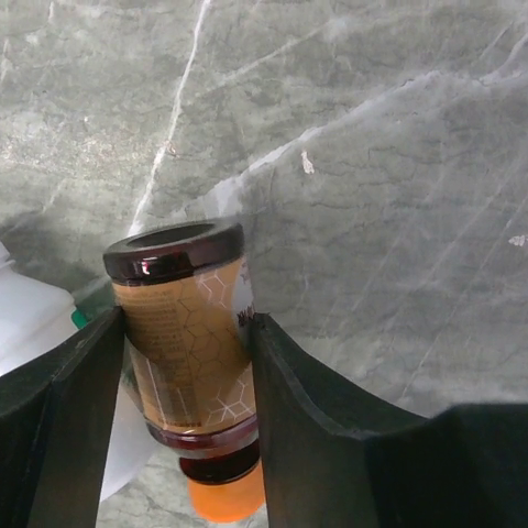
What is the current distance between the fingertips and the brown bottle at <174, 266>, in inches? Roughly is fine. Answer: Around 1 inch to the brown bottle at <174, 266>.
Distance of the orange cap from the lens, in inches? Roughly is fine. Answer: Estimated at 6 inches.
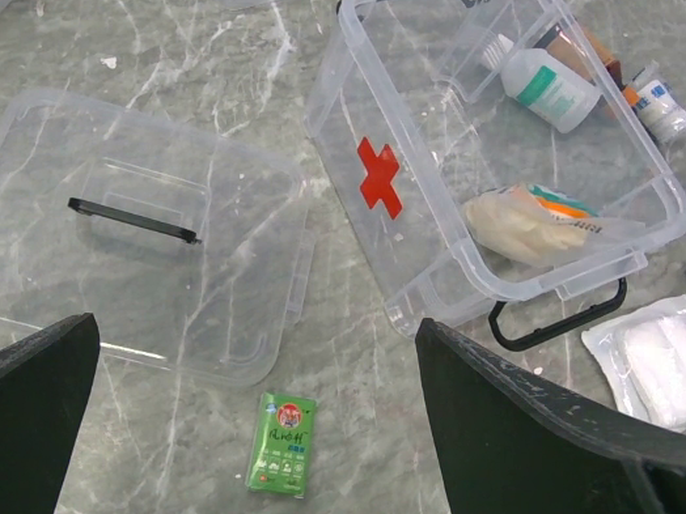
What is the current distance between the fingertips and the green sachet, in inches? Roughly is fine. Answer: Around 8 inches to the green sachet.
